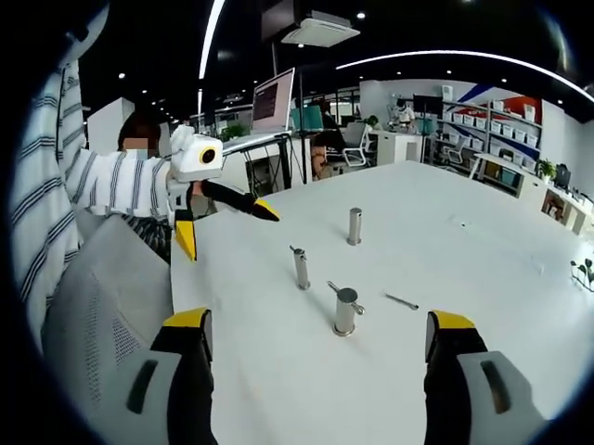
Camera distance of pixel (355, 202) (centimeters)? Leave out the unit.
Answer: 50.5
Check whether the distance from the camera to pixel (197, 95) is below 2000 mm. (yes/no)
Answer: No.
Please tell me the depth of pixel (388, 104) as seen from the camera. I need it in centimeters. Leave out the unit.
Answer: 451.4
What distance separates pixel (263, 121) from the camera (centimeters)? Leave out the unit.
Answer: 72.7
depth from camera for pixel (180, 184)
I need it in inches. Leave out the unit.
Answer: 9.0
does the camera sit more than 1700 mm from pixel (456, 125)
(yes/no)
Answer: Yes.
